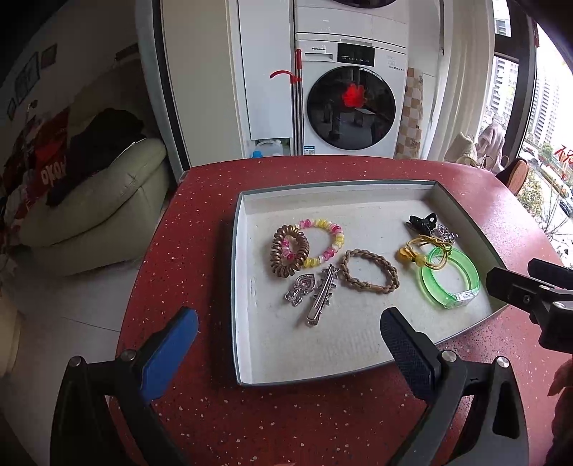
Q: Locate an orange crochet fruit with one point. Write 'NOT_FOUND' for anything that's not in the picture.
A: NOT_FOUND
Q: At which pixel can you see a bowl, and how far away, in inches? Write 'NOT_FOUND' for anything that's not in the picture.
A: NOT_FOUND
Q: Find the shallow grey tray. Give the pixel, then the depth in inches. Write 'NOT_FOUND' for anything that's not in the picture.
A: <247, 195>, 10.1 inches
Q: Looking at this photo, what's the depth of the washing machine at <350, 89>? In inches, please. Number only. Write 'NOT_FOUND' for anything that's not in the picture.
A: 34.9
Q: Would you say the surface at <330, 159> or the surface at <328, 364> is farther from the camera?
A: surface at <330, 159>
